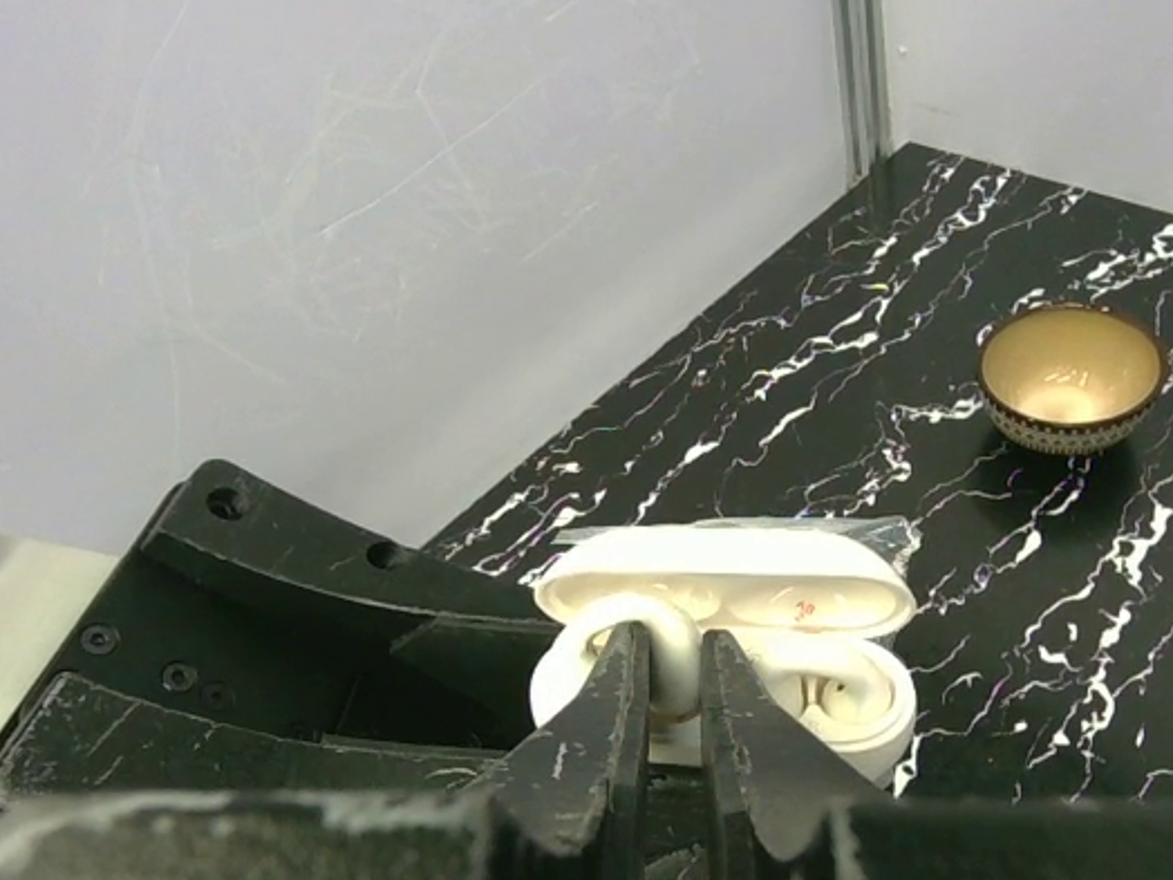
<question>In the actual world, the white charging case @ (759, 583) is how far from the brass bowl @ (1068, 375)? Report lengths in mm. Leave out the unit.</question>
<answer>508</answer>
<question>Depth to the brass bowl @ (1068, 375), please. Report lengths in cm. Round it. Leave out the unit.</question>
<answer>58</answer>
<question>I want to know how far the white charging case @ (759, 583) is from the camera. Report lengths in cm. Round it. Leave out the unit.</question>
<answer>15</answer>
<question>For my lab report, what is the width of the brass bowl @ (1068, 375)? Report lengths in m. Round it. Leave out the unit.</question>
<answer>0.11</answer>
